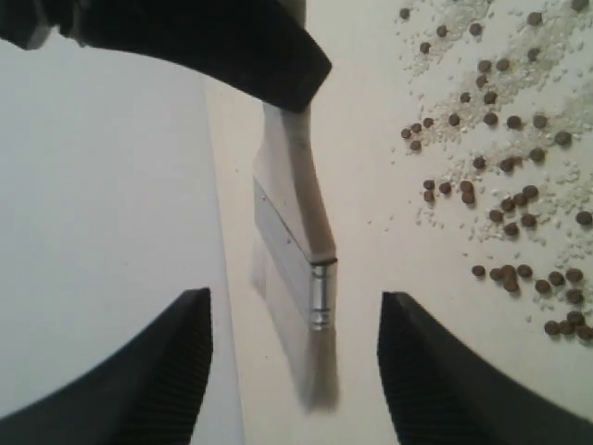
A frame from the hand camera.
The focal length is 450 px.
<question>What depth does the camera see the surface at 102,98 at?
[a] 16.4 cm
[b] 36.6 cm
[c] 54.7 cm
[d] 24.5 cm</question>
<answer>c</answer>
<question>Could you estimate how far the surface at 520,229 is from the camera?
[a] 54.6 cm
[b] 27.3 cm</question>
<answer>b</answer>
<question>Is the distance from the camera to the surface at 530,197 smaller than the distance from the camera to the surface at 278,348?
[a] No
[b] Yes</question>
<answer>b</answer>
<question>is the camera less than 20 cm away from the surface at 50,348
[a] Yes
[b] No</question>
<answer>b</answer>
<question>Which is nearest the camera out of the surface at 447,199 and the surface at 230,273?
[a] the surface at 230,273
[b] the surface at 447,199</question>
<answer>b</answer>
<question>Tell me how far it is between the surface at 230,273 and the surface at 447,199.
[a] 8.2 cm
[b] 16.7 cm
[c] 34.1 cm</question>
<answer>c</answer>
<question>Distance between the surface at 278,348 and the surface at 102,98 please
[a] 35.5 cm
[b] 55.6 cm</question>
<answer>a</answer>
